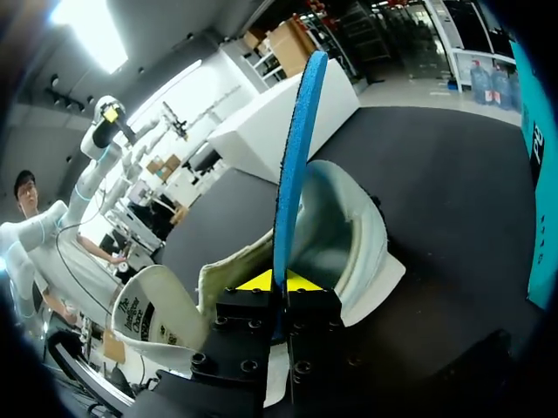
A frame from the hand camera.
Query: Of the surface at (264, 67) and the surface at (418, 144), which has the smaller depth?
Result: The surface at (418, 144).
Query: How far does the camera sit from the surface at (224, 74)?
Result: 3.8 meters.
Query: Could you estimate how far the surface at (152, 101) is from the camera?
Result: 3.1 meters.
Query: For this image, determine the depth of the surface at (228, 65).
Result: 3.7 meters.
